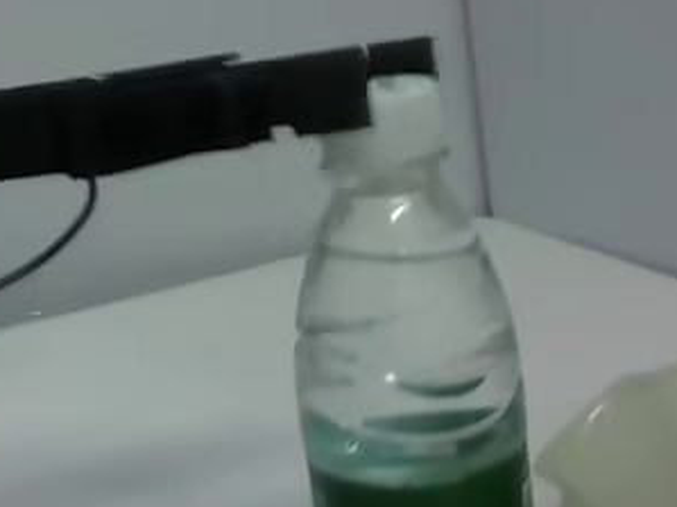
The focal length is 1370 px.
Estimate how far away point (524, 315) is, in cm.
68.6
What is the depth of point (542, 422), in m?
0.561
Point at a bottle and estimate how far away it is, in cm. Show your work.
Position in the image: (408, 381)
Endpoints: (303, 426), (521, 406)
Size in the image = √((521 − 303)² + (426 − 406)²) = 219 px
Physical size ≈ 5.6 cm
Distance from the camera = focal length × physical size / size in the image = 1370 × 5.6 / 219 = 35.0 cm
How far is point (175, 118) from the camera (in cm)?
34.1
